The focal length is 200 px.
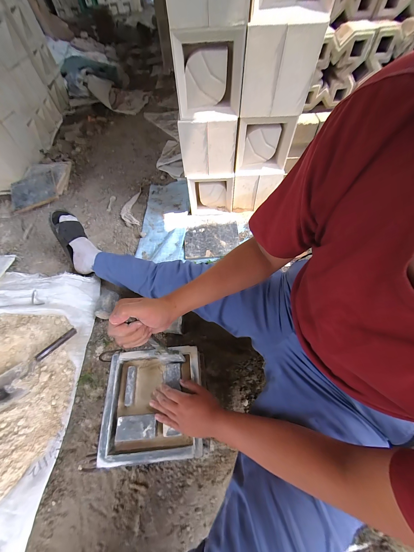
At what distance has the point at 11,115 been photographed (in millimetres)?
1190

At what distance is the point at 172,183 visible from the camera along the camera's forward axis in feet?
3.88

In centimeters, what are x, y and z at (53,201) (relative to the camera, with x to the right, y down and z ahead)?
(-82.6, -40.3, 108.7)

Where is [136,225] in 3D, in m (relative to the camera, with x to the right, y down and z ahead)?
(-0.361, -0.255, 1.027)

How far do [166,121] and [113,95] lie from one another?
44.7 cm

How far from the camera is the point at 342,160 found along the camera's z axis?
20.0 centimetres

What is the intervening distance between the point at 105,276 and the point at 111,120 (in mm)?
1434

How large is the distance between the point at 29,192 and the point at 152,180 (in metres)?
0.65

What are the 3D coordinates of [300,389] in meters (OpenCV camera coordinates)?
(0.182, 0.220, 0.393)

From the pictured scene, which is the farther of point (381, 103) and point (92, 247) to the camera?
point (92, 247)

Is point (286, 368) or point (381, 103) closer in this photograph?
point (381, 103)

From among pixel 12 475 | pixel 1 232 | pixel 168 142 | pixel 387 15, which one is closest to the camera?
pixel 12 475

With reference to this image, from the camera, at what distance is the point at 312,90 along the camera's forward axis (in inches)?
30.34

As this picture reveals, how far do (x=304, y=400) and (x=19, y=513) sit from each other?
718mm

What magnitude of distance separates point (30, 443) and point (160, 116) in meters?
2.20

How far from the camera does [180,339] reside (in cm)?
71.8

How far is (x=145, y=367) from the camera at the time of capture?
590mm

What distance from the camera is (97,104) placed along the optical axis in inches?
66.28

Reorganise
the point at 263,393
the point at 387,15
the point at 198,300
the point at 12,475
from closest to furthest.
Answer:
the point at 198,300, the point at 263,393, the point at 12,475, the point at 387,15

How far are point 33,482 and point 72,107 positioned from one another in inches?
90.15

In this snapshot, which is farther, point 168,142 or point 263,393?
point 168,142

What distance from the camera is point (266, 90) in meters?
0.69

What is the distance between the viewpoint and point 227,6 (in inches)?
20.36
